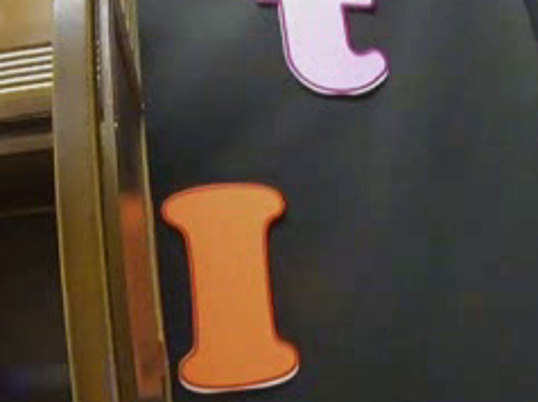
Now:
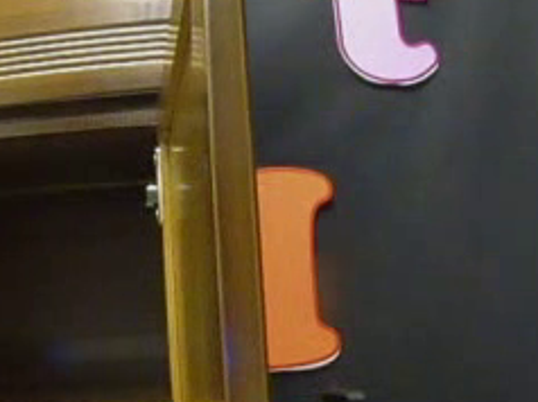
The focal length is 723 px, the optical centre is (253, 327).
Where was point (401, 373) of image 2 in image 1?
[362, 388]
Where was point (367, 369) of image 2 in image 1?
[326, 385]
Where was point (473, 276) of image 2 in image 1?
[431, 284]
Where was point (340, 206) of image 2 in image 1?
[292, 220]
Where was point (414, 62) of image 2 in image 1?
[363, 70]
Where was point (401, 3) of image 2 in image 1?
[347, 11]
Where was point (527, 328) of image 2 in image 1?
[489, 334]
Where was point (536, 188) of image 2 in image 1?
[492, 192]
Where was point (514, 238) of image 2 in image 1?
[471, 243]
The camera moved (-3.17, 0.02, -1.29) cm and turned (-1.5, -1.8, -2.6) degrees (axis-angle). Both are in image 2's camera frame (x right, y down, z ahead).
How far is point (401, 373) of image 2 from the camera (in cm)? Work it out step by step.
In image 1: (362, 388)
Lens distortion: too large to triangulate
Depth by eye: about 106.4 cm
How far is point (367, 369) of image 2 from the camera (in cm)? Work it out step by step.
In image 1: (326, 385)
Lens distortion: too large to triangulate
Depth by eye: about 106.1 cm
